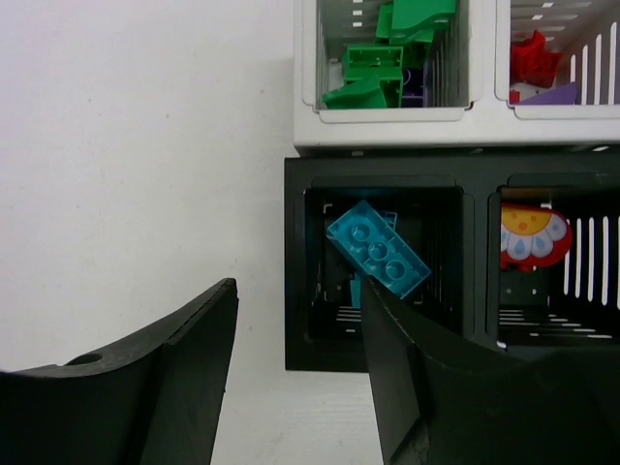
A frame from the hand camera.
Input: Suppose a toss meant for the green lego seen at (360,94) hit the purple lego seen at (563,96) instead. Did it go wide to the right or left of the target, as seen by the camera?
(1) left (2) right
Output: (2)
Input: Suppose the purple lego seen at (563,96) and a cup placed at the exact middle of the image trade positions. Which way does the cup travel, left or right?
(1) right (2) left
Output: (1)
